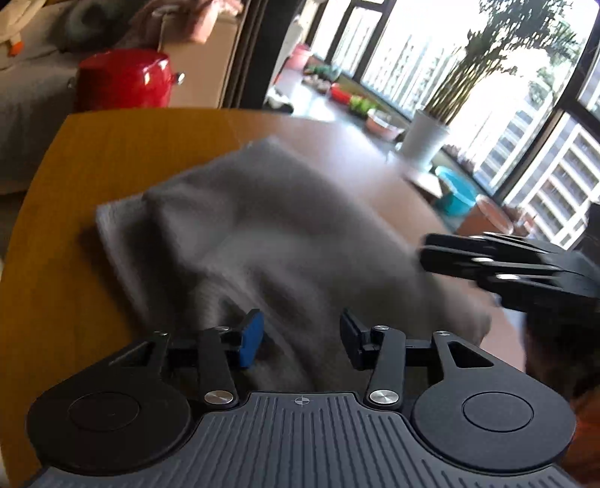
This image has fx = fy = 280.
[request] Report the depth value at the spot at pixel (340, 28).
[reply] 2.685 m
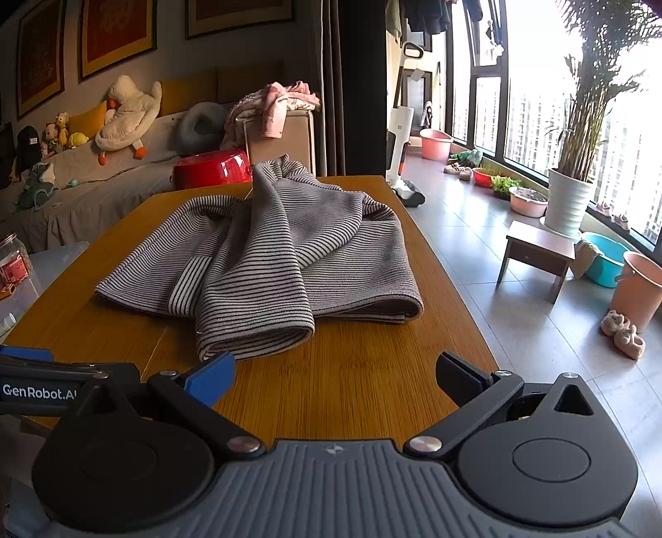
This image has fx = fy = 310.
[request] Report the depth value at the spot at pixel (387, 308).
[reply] 0.243 m
